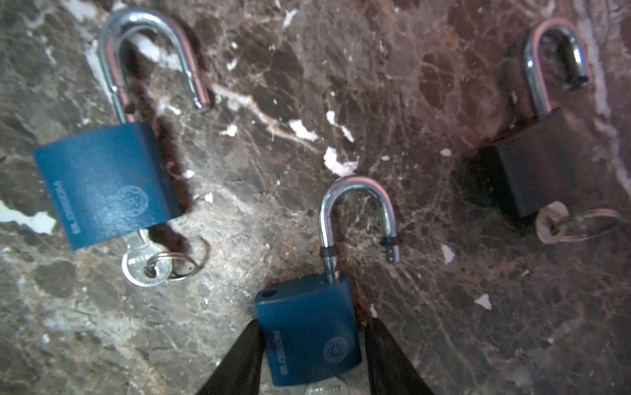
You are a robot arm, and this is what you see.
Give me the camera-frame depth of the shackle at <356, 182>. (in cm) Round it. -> Roughly 9 cm from the viewpoint.
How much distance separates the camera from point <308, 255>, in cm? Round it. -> Close to 10 cm.
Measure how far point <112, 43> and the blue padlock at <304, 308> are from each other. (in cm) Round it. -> About 11 cm, straight-line.
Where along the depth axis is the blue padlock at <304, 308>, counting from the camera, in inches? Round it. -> 3 in.
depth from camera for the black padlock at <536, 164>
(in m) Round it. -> Estimated at 0.08 m.
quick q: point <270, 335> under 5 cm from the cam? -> no
